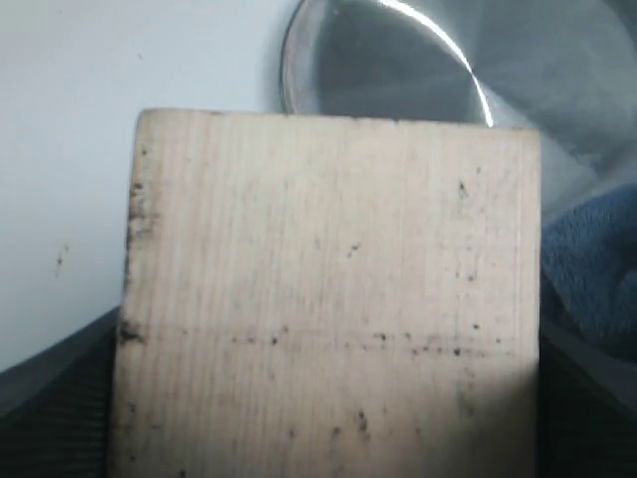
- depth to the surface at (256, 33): 36.7 cm
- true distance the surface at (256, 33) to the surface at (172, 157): 30.7 cm
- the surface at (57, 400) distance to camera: 7.0 cm
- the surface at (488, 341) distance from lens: 9.0 cm
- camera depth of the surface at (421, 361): 8.6 cm
